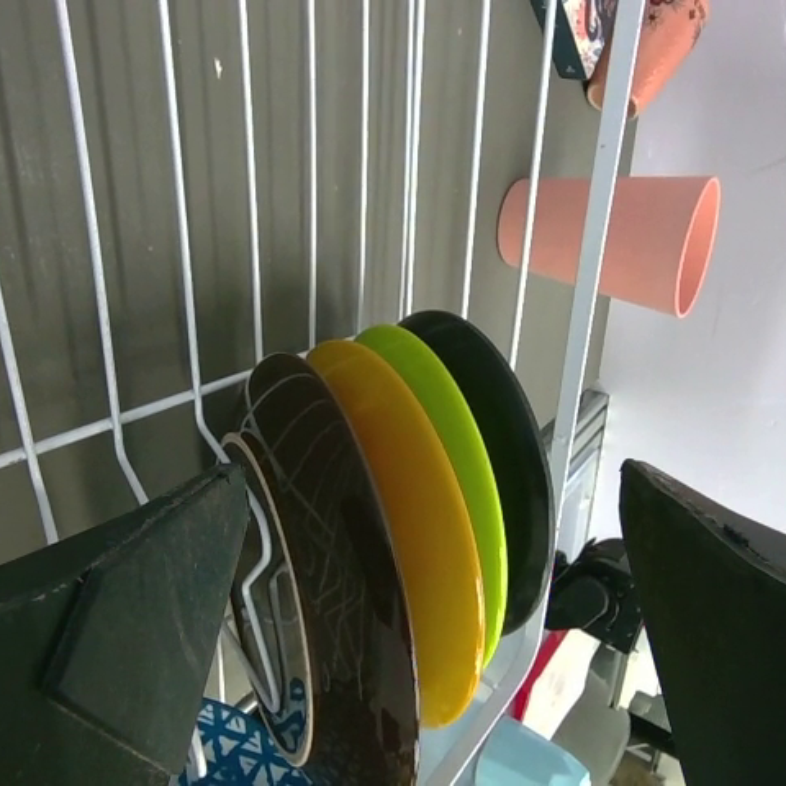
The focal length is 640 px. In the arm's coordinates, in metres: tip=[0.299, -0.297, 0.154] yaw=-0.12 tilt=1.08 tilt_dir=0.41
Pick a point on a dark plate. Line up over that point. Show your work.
Dark plate: pixel (500, 405)
Spot straight below the gripper: (113, 375)
Gap right in the picture ≈ 0.089 m
Gap up in the picture ≈ -0.022 m
Picture right, in the arm's axes = (cos(yaw), sin(yaw)) = (cos(-0.12), sin(-0.12)) = (0.993, -0.120)
Picture up, in the arm's axes = (-sin(yaw), cos(yaw)) = (0.120, 0.993)
Move = gap right × picture right + gap up × picture up = 0.089 × (0.993, -0.120) + (-0.022) × (0.120, 0.993) = (0.086, -0.033) m
Target = tip + move = (0.299, -0.297) + (0.086, -0.033) = (0.385, -0.330) m
Distance to move = √(0.086² + (-0.033)²) = 0.092 m
Already lined up (within 0.02 m)? 0.092 ≥ 0.02, so no
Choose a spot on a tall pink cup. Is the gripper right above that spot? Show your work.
Tall pink cup: pixel (664, 216)
Spot straight below the gripper: (113, 375)
Gap right in the picture ≈ 0.288 m
Gap up in the picture ≈ 0.023 m
Picture right, in the arm's axes = (cos(yaw), sin(yaw)) = (cos(-0.12), sin(-0.12)) = (0.993, -0.120)
Picture up, in the arm's axes = (-sin(yaw), cos(yaw)) = (0.120, 0.993)
Move = gap right × picture right + gap up × picture up = 0.288 × (0.993, -0.120) + 0.023 × (0.120, 0.993) = (0.289, -0.012) m
Target = tip + move = (0.299, -0.297) + (0.289, -0.012) = (0.588, -0.309) m
Distance to move = √(0.289² + (-0.012)²) = 0.289 m
Lined up (within 0.02 m)? 0.289 ≥ 0.02, so no
